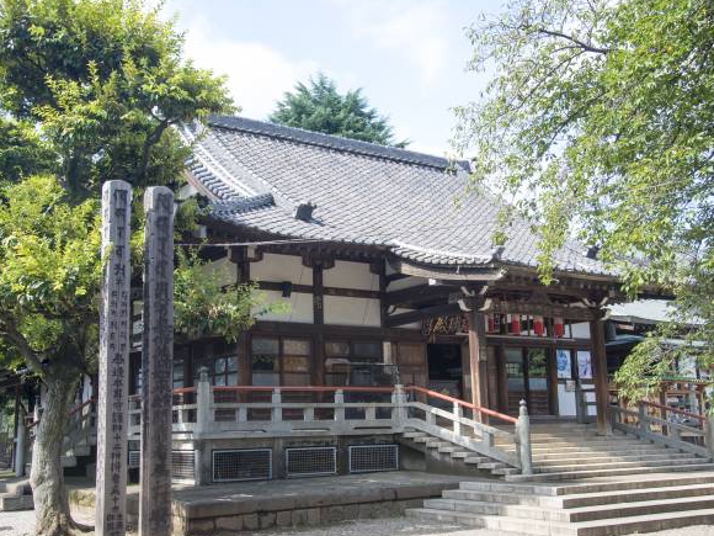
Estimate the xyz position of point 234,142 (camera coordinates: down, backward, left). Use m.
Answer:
(-3.60, -22.55, 3.51)

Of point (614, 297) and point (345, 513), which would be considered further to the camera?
point (614, 297)

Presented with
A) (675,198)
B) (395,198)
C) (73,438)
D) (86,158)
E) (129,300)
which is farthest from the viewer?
(395,198)

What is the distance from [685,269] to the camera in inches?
358

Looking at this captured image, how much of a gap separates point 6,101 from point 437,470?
1071 centimetres

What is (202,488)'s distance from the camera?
1421 centimetres

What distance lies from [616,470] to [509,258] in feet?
16.5

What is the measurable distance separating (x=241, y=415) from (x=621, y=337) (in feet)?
47.4

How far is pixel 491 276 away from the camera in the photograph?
15.9m

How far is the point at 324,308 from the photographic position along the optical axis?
17.8m

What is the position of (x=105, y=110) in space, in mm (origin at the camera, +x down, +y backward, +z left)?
(-2414, -12080, 3855)

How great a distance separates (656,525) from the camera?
12249 mm

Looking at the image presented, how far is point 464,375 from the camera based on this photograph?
19.6 m

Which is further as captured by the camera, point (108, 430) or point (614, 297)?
point (614, 297)

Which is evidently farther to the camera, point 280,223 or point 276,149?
point 276,149

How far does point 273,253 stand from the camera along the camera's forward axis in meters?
16.7

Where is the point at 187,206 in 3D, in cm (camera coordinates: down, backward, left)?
(-105, -1349, 290)

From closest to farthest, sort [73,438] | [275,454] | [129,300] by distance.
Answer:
[129,300], [275,454], [73,438]

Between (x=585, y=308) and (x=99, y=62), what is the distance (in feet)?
40.7

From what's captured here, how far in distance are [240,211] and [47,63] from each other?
4.87 metres

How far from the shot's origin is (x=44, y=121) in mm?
12739

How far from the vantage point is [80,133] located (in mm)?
12063

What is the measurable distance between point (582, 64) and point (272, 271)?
859 cm
